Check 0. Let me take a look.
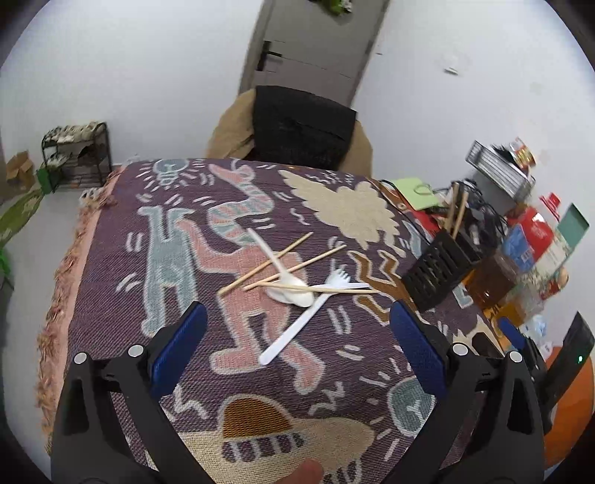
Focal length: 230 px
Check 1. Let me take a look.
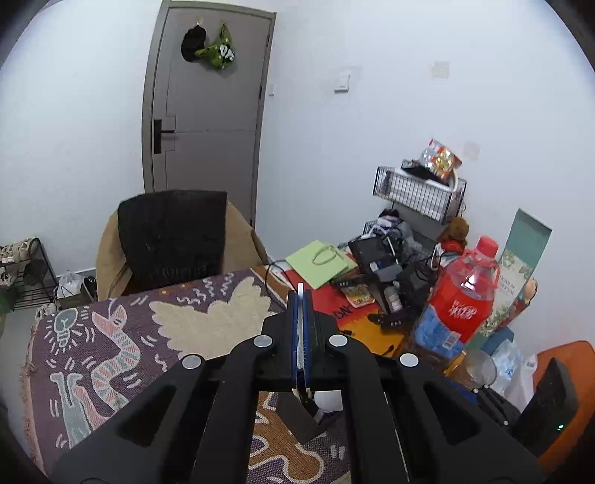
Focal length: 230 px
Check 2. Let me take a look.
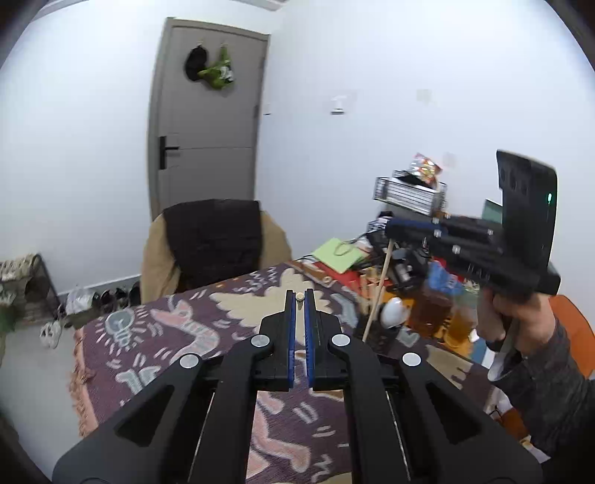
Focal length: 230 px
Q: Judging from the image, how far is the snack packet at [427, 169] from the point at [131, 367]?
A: 1.059 metres
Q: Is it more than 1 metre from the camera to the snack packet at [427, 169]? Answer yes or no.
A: No
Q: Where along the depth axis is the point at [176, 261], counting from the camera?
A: 0.592 metres
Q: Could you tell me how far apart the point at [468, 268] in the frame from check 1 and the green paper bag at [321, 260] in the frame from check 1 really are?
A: 0.428 metres
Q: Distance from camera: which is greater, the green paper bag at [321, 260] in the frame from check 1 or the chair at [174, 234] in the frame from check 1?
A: The green paper bag
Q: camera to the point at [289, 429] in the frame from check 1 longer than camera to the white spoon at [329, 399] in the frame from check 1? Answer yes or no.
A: Yes
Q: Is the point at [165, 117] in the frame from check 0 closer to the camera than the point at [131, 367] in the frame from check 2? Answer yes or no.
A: No
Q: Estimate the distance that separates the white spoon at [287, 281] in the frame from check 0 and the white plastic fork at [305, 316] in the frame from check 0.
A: 0.050 metres
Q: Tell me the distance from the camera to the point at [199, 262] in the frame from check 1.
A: 0.547 metres
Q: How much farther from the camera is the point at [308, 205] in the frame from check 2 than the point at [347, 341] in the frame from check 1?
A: 1.353 metres
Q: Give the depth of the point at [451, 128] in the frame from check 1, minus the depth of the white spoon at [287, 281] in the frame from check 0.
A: 0.267 metres
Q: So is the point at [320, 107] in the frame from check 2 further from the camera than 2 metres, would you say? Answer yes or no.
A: No
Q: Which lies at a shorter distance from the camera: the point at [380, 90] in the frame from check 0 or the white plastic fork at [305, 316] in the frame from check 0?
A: The white plastic fork at [305, 316] in the frame from check 0
